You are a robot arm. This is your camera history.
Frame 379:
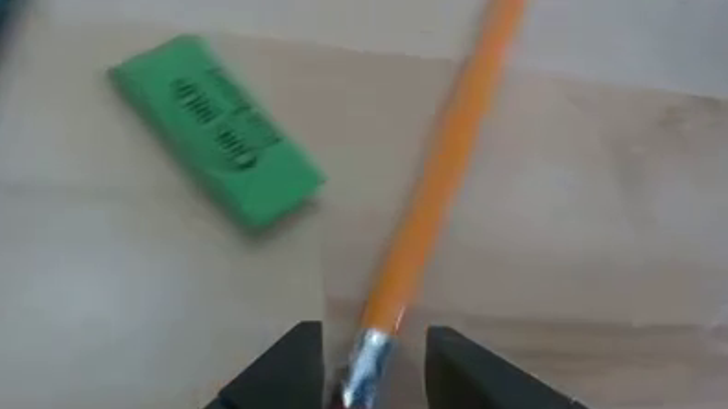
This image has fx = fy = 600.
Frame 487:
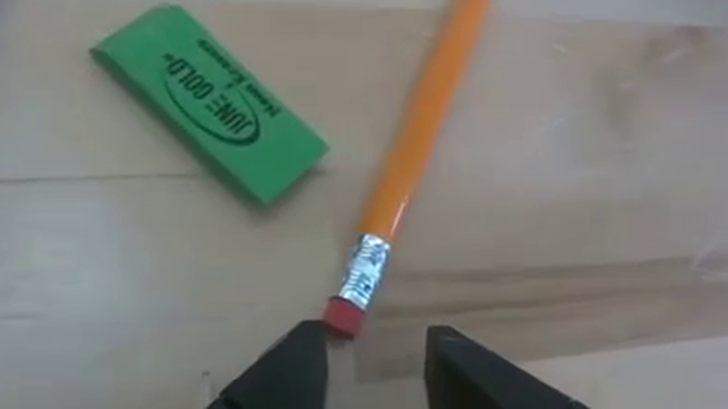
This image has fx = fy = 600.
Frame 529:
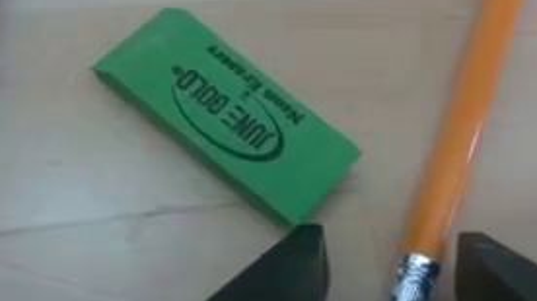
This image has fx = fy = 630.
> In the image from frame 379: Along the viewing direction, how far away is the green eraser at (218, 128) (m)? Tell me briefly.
Close to 0.112 m.
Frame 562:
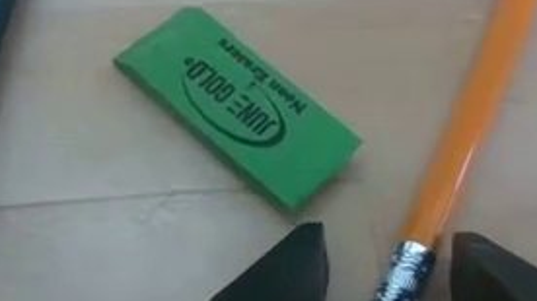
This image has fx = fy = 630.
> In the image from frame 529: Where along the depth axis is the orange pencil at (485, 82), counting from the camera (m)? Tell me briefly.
Estimated at 0.115 m.
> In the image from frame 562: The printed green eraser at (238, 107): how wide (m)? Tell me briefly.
The printed green eraser at (238, 107): about 0.018 m.
